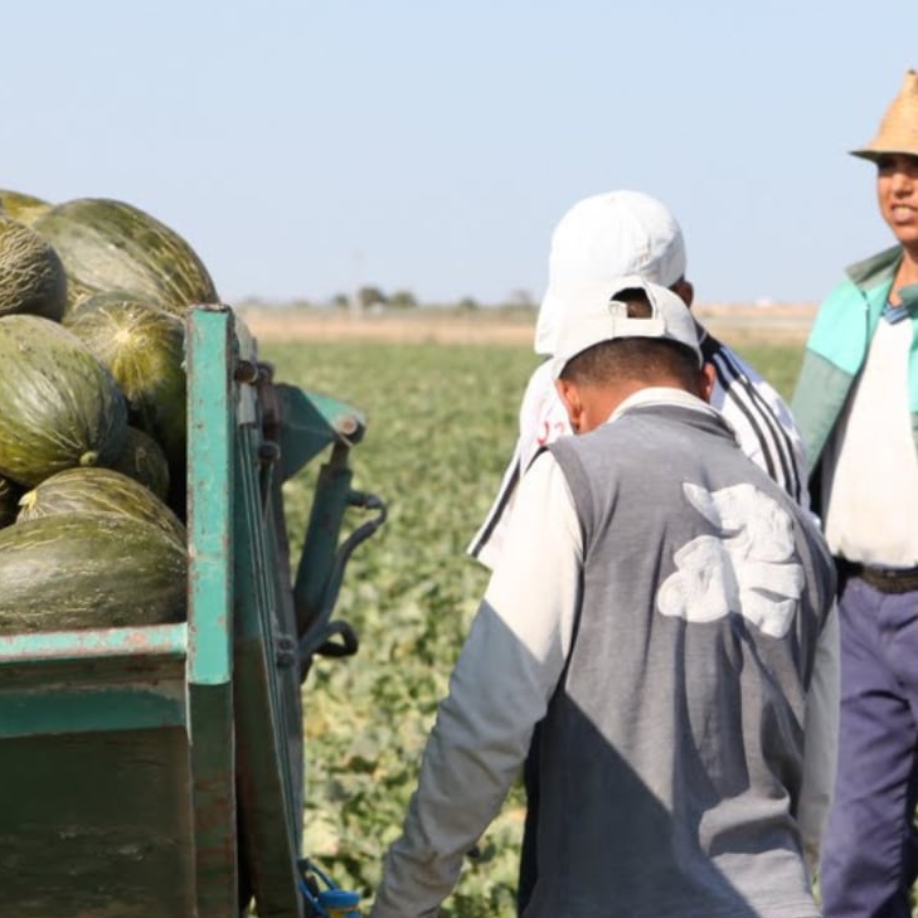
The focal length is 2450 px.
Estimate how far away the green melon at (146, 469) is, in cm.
376.6
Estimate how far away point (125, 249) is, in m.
4.40
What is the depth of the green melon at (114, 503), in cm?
344.7
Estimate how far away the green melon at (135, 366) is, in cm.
388.1
